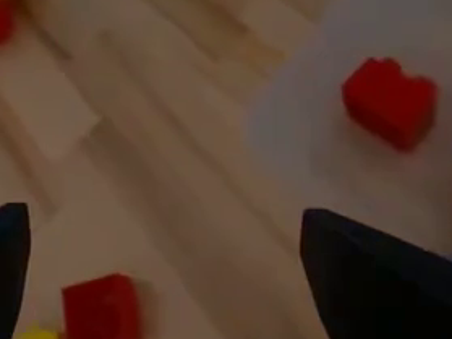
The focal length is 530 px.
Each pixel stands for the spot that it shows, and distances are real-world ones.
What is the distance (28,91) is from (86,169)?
79 mm

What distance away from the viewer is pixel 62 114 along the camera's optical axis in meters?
0.32

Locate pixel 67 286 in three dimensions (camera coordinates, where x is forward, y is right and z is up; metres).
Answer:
(0.283, -0.087, -0.064)

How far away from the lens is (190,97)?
29.5 centimetres

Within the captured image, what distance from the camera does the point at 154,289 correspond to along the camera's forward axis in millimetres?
268

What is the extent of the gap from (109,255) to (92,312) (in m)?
0.04

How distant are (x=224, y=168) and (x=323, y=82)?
0.214 ft

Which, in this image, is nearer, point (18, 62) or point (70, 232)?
point (70, 232)

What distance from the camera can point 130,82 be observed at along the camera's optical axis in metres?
0.31

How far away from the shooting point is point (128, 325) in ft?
0.82

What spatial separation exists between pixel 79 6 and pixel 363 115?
20.6 centimetres

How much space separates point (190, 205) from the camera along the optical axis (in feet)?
0.91

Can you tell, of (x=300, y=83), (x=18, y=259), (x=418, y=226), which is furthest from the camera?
(x=300, y=83)

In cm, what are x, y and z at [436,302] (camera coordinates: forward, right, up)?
(7.5, 2.6, -1.7)

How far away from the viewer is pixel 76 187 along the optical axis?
30.0 centimetres

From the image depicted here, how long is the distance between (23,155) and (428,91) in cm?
22.8

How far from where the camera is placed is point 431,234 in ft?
0.79

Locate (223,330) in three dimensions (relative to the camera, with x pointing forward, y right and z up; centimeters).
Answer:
(25.4, -0.3, -7.4)

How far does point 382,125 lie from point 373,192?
0.03m

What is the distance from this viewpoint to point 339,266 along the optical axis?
9.8 cm

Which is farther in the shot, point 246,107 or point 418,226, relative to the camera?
point 246,107

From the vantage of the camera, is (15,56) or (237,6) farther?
(15,56)

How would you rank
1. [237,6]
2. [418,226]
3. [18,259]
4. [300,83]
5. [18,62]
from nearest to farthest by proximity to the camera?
[18,259], [418,226], [300,83], [237,6], [18,62]
